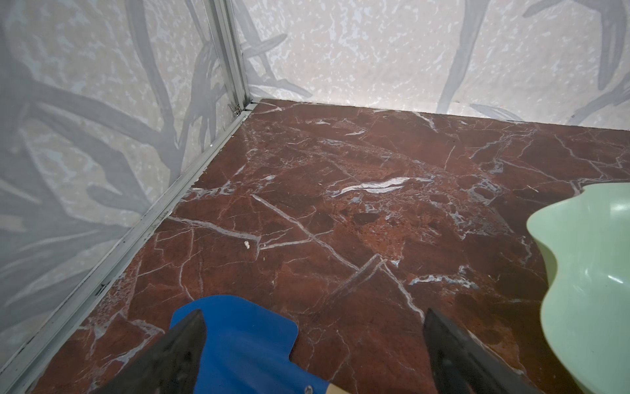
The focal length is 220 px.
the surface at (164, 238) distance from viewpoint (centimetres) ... 22
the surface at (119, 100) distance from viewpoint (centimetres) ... 25
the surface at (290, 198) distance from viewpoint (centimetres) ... 25
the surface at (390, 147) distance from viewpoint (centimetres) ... 31
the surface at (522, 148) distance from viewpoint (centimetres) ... 31
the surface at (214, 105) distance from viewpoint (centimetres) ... 41
